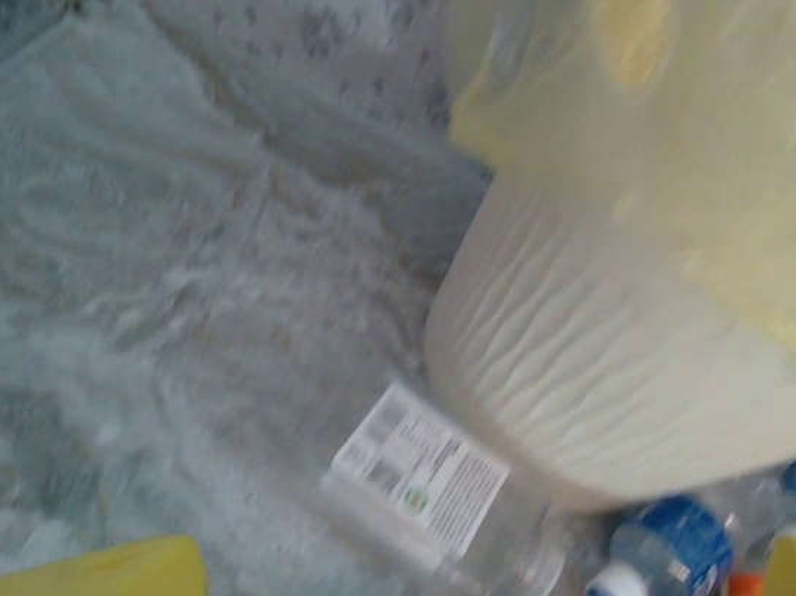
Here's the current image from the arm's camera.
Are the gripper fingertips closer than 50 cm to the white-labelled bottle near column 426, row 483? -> yes
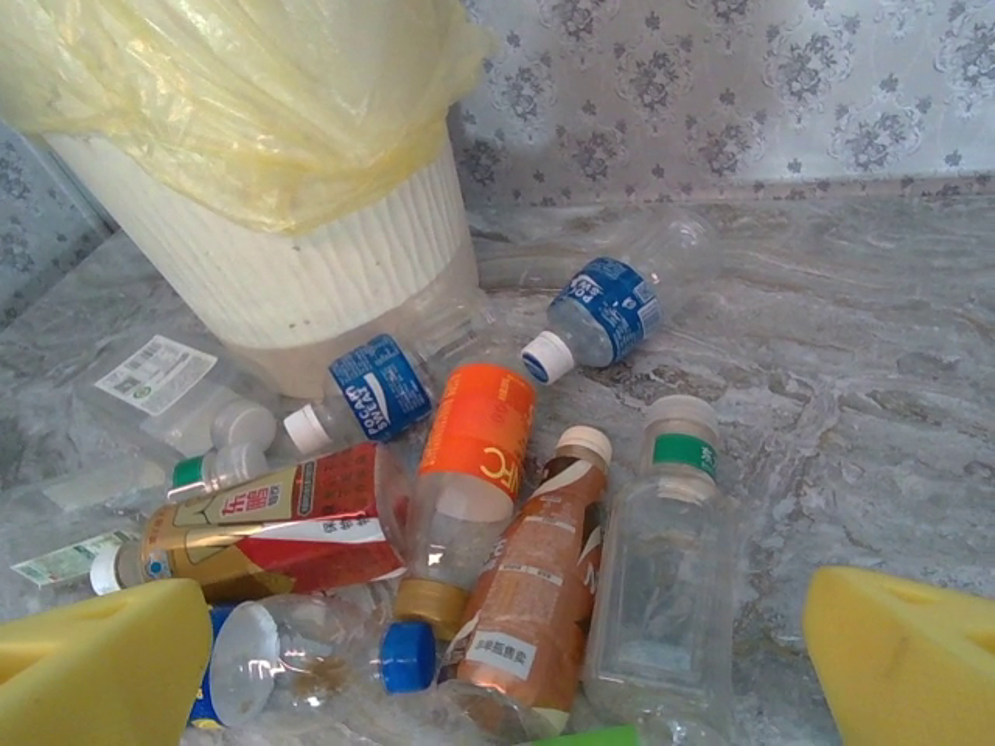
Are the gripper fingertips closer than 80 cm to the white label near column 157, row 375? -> yes
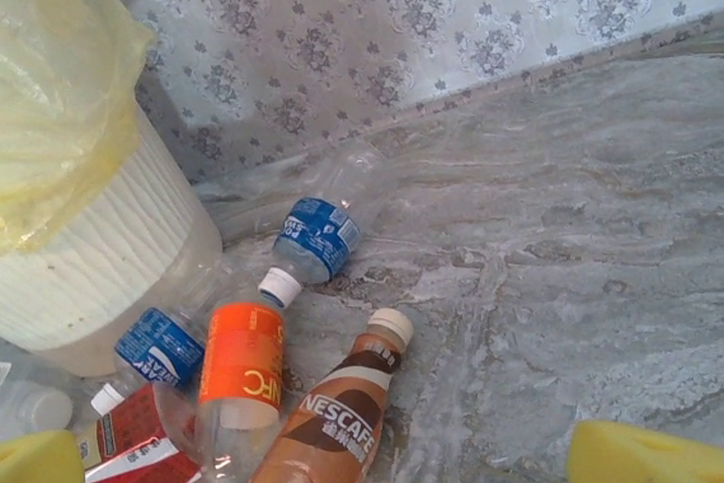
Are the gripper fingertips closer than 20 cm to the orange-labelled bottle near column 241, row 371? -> no
